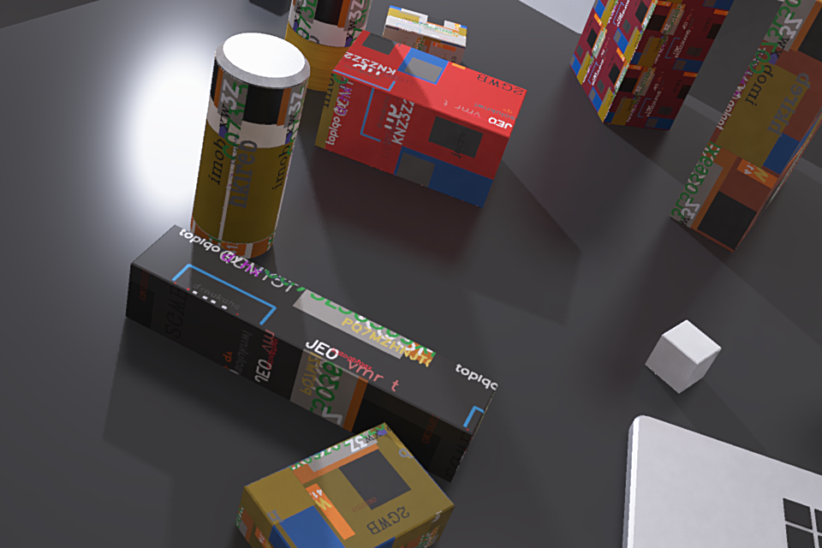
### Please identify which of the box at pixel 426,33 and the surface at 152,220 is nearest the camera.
the surface at 152,220

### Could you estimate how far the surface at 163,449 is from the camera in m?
0.513 m

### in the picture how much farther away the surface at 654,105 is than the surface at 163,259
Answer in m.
0.325 m

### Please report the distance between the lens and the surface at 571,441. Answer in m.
0.589 m

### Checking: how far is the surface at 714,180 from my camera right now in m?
0.762 m

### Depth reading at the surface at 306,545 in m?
0.456 m

